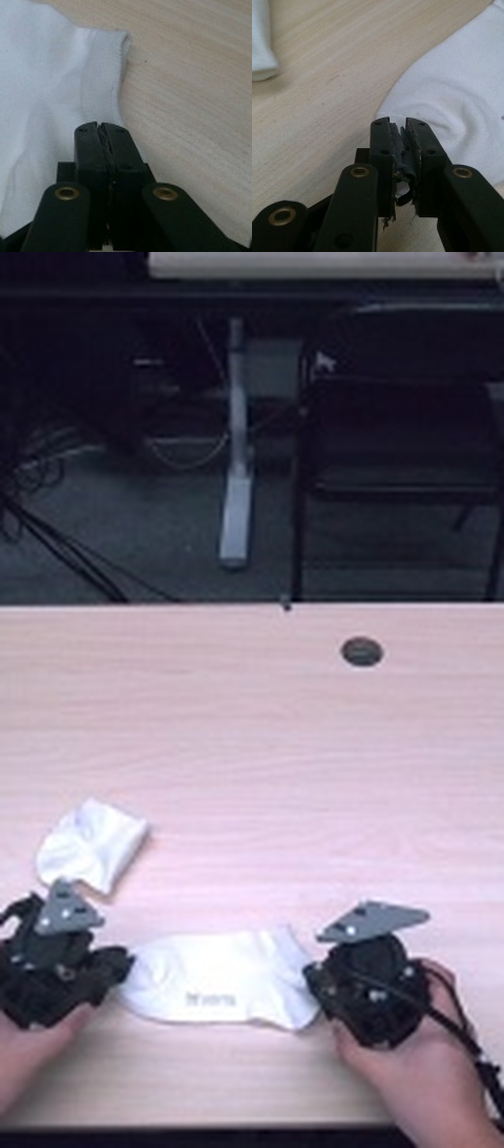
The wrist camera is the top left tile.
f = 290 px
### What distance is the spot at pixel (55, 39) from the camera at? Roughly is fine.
134 mm

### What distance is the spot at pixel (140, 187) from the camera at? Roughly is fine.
73 mm

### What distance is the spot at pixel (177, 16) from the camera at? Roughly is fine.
145 mm

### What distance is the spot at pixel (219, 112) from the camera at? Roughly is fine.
127 mm

